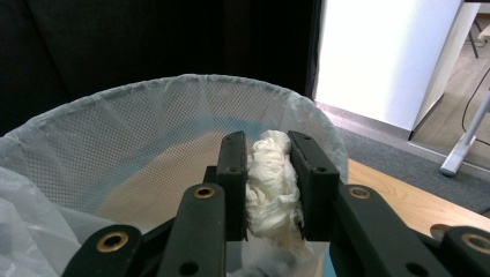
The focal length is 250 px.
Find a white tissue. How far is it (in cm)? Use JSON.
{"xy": [274, 217], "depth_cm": 8.1}
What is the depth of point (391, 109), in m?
1.634
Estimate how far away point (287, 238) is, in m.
0.085
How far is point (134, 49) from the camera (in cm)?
115.6
